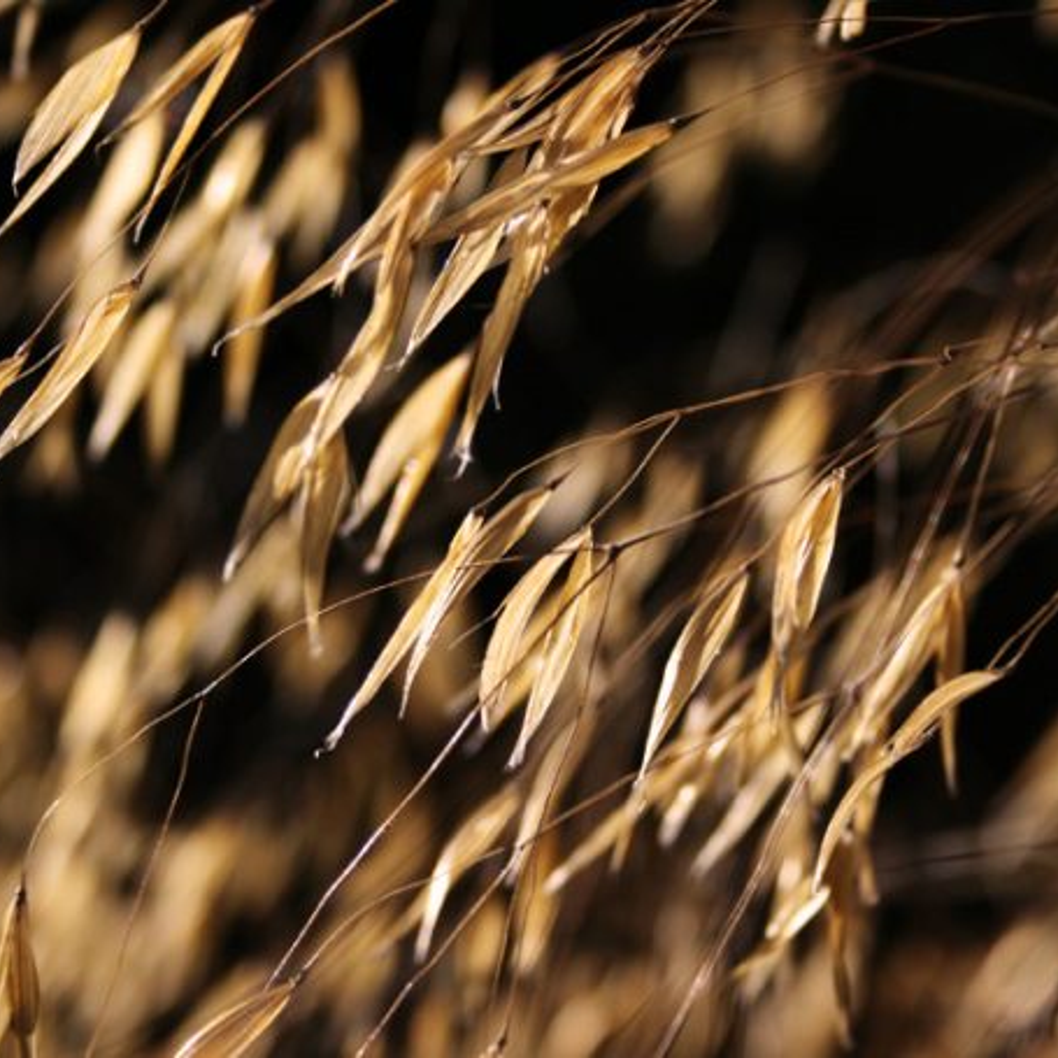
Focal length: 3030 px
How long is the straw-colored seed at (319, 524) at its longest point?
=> Probably 2.3 centimeters.
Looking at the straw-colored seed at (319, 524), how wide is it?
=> Close to 0.5 centimeters.
